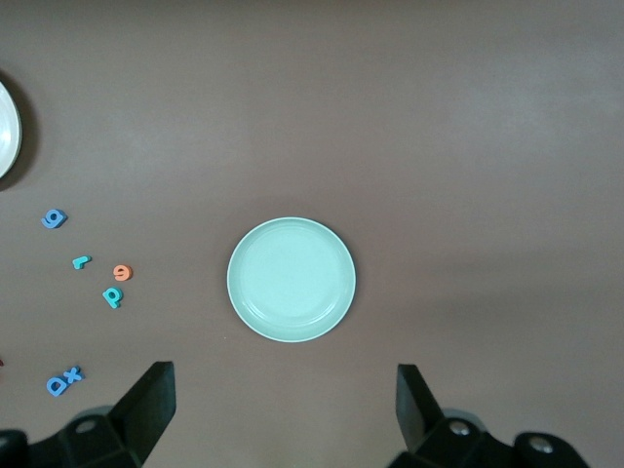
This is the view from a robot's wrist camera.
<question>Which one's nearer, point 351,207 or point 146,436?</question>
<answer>Point 146,436.</answer>
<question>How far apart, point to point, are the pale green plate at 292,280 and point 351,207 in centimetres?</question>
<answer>Approximately 14.9 centimetres.</answer>
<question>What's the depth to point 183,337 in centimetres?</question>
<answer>62.3 centimetres from the camera.</answer>
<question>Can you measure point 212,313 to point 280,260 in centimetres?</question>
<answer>Around 14.5 centimetres.</answer>
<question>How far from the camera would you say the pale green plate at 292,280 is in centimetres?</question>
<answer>60.1 centimetres, roughly.</answer>
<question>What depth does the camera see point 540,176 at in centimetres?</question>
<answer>Point 540,176 sits about 58.1 centimetres away.</answer>
